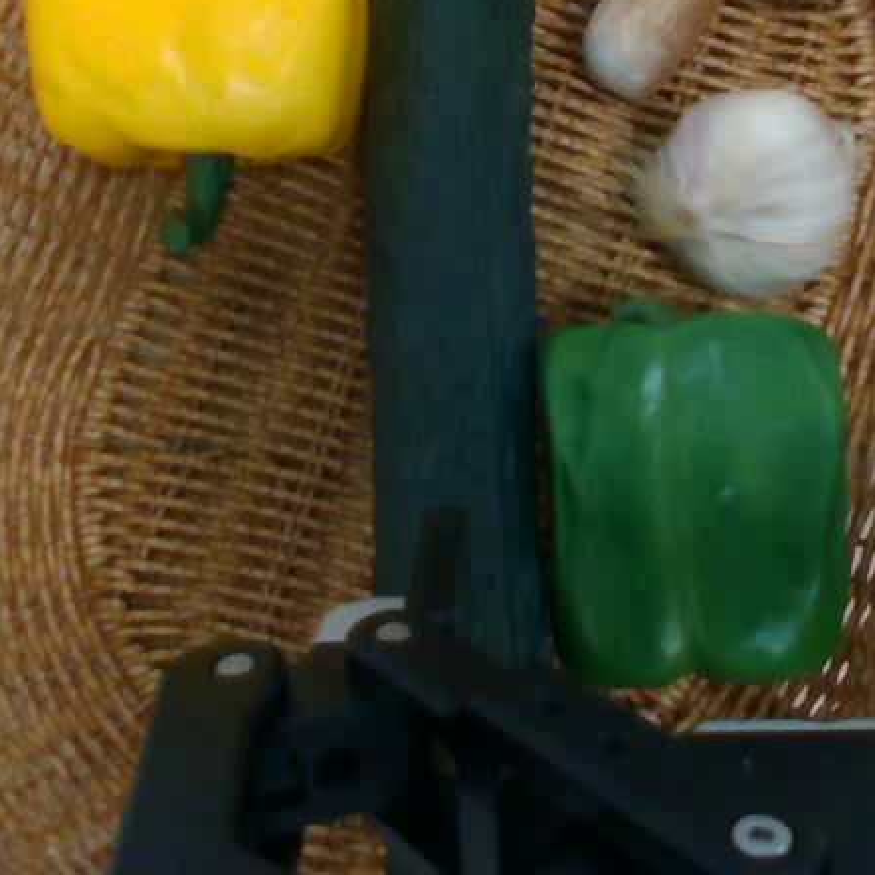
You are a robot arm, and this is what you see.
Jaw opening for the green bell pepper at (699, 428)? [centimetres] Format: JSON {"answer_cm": 5.7}
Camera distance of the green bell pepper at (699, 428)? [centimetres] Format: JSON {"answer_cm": 23.5}
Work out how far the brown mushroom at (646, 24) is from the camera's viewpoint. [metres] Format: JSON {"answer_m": 0.294}
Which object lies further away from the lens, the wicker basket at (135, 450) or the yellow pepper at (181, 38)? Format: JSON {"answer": "wicker basket"}
